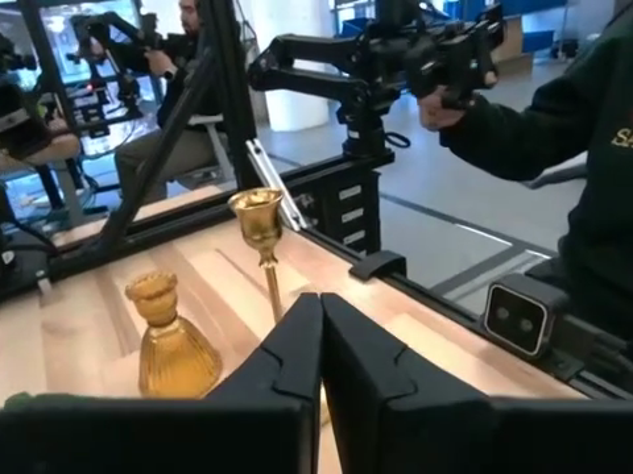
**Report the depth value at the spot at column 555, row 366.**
Around 0.323m

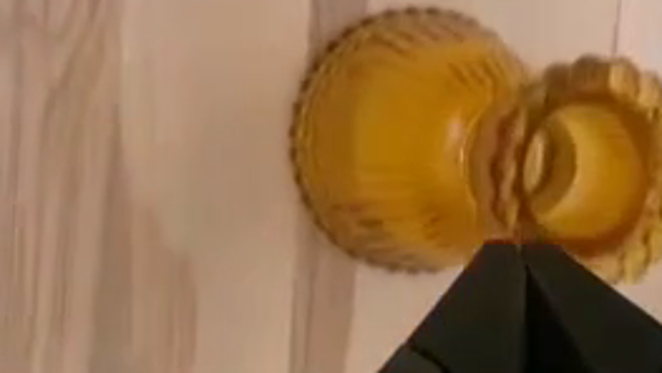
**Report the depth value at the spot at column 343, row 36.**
Around 0.209m

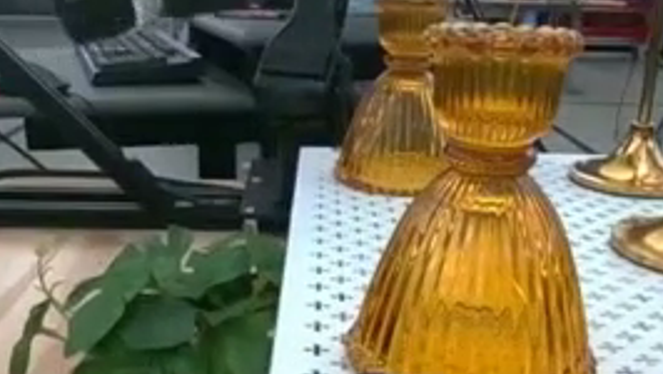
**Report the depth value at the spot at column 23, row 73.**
Around 0.732m

